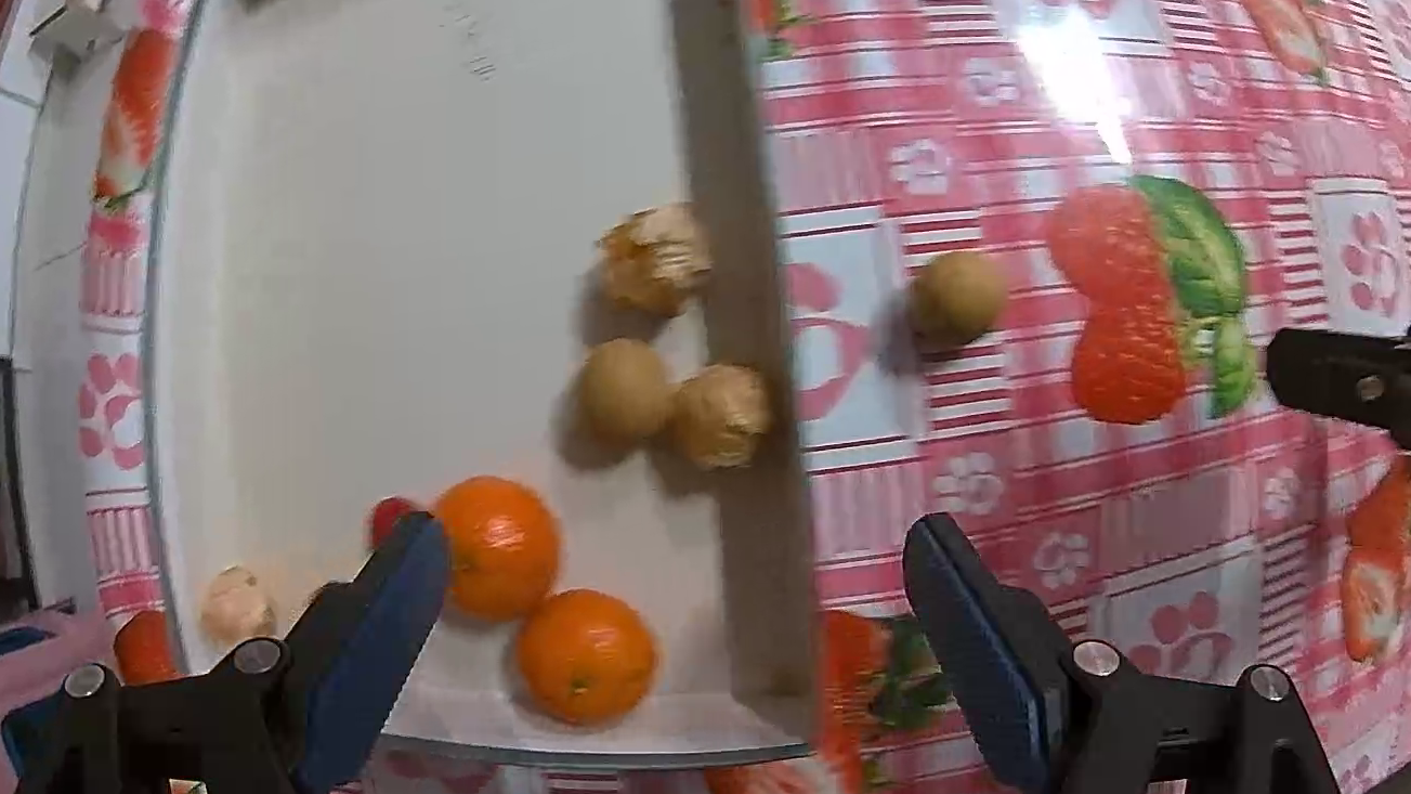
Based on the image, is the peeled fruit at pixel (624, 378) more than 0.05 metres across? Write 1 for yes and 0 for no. 0
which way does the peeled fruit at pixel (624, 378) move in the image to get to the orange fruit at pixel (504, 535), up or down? Down.
